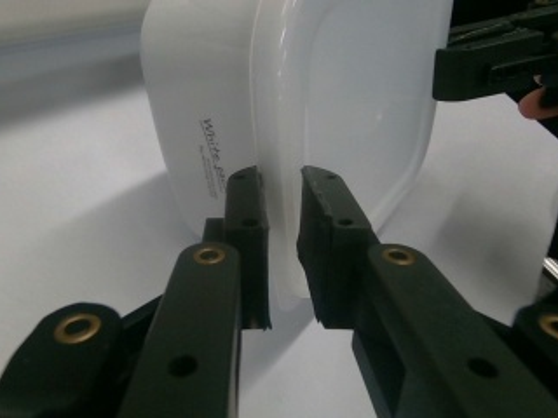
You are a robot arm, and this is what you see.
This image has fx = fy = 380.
Tell me if pixel 206,272 is beyond 5 cm from the camera. Write 1 for yes and 0 for no.
1

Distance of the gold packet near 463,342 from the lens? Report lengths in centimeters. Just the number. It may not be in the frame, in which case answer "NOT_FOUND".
NOT_FOUND

